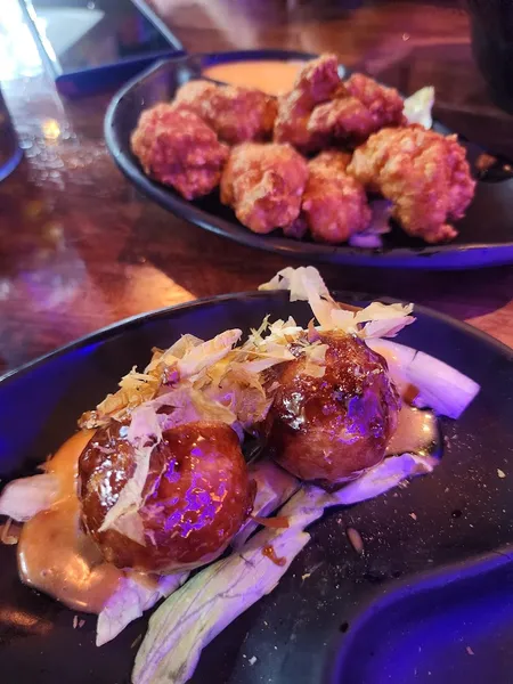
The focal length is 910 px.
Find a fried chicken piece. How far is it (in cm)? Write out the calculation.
Pixel: (417, 178)
Endpoints: (371, 137), (461, 217)
Apparent size = √((461 - 371)² + (217 - 137)²) = 120 px
Physical size ≈ 4.0 cm
Depth = focal length · physical size / apparent size = 910 · 4.0 / 120 = 30.3 cm
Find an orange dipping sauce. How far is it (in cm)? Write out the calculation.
Pixel: (258, 74)
Endpoints: (203, 72), (295, 75)
Apparent size = √((295 - 203)² + (75 - 72)²) = 92 px
Physical size ≈ 4.3 cm
Depth = focal length · physical size / apparent size = 910 · 4.3 / 92 = 42.5 cm
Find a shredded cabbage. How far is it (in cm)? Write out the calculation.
Pixel: (246, 577)
Endpoints: (132, 673), (408, 454)
Apparent size = √((408 - 132)² + (673 - 454)²) = 352 px
Physical size ≈ 8.5 cm
Depth = focal length · physical size / apparent size = 910 · 8.5 / 352 = 22.0 cm
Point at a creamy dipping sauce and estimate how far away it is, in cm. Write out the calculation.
Pixel: (66, 542)
Endpoints: (62, 446), (71, 608)
Apparent size = √((71 - 62)² + (608 - 446)²) = 162 px
Physical size ≈ 3.9 cm
Depth = focal length · physical size / apparent size = 910 · 3.9 / 162 = 21.9 cm
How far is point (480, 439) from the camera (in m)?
0.244
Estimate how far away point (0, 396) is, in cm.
24.0
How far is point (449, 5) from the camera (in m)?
0.563
